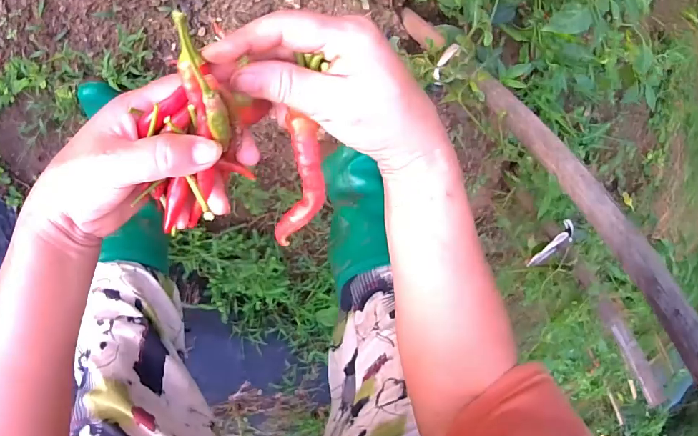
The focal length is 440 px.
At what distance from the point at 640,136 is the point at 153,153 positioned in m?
1.318

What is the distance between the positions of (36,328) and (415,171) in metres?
0.241

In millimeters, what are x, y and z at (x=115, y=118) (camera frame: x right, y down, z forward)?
(-129, -58, 218)

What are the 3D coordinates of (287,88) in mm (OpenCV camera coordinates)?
(-30, -67, 219)

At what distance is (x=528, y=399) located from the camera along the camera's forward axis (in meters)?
0.263

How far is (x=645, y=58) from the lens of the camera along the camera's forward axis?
1.266 ft

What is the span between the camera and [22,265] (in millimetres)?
202

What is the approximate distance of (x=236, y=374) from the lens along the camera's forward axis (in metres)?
1.080

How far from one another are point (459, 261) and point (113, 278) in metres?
0.414

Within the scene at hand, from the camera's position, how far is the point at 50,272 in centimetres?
21.1

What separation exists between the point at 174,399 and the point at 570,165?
18.32 inches

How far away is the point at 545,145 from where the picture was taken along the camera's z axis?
0.370m

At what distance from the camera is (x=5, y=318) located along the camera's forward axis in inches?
7.69

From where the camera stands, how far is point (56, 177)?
8.02 inches

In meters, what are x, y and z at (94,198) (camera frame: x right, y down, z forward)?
(-0.136, -0.011, 0.210)

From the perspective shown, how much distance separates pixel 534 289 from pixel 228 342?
70.8cm

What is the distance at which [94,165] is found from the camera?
8.00 inches

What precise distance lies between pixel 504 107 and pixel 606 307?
45.1 cm
